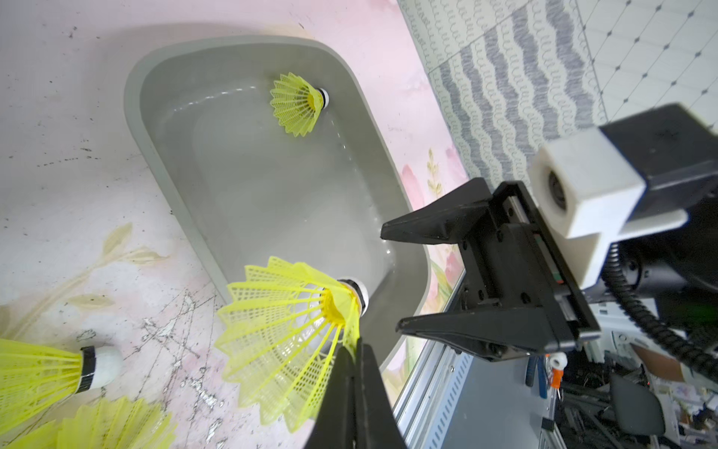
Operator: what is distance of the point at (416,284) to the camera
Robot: About 37.0cm.
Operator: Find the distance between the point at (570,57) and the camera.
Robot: About 48.6cm.
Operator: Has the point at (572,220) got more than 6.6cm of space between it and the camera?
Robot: Yes.
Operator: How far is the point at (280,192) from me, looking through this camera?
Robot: About 30.4cm.
